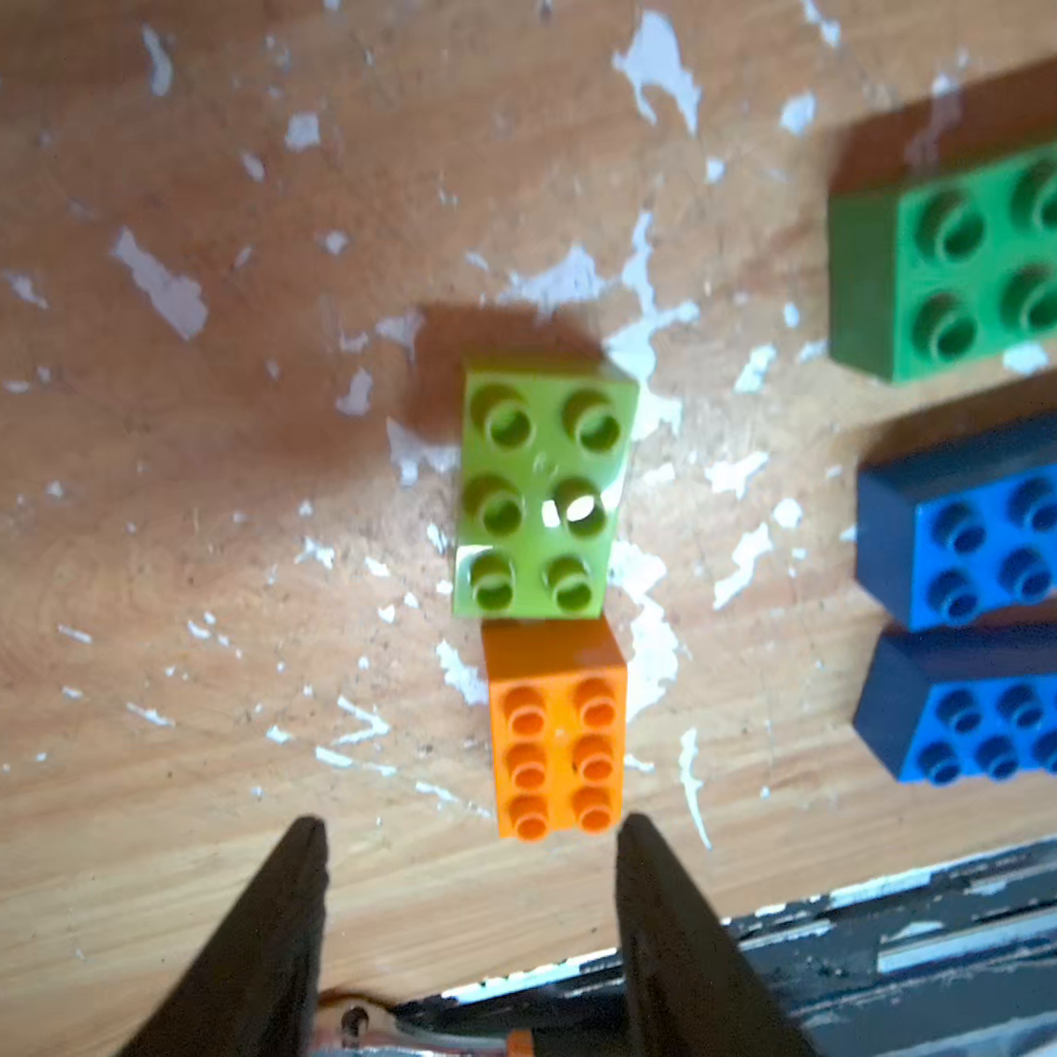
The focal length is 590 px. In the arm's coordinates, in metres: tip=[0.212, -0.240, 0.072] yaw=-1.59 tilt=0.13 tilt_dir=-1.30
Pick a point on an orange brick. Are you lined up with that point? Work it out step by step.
Orange brick: pixel (557, 731)
Going straight down, the gripper lands at: (441, 629)
Gap right in the picture ≈ 0.025 m
Gap up in the picture ≈ -0.015 m
Picture right, in the arm's axes = (cos(yaw), sin(yaw)) = (cos(-1.59), sin(-1.59)) = (-0.019, -1.000)
Picture up, in the arm's axes = (-sin(yaw), cos(yaw)) = (1.000, -0.019)
Move = gap right × picture right + gap up × picture up = 0.025 × (-0.019, -1.000) + (-0.015) × (1.000, -0.019) = (-0.015, -0.025) m
Target = tip + move = (0.212, -0.240) + (-0.015, -0.025) = (0.197, -0.265) m
Distance to move = √((-0.015)² + (-0.025)²) = 0.029 m
Lined up (within 0.02 m)? 0.029 ≥ 0.02, so no
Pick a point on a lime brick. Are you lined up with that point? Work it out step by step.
Lime brick: pixel (539, 485)
Going straight down, the gripper lands at: (441, 629)
Gap right in the picture ≈ 0.018 m
Gap up in the picture ≈ 0.043 m
Picture right, in the arm's axes = (cos(yaw), sin(yaw)) = (cos(-1.59), sin(-1.59)) = (-0.019, -1.000)
Picture up, in the arm's axes = (-sin(yaw), cos(yaw)) = (1.000, -0.019)
Move = gap right × picture right + gap up × picture up = 0.018 × (-0.019, -1.000) + 0.043 × (1.000, -0.019) = (0.043, -0.019) m
Target = tip + move = (0.212, -0.240) + (0.043, -0.019) = (0.255, -0.259) m
Distance to move = √(0.043² + (-0.019)²) = 0.047 m
Lined up (within 0.02 m)? 0.047 ≥ 0.02, so no
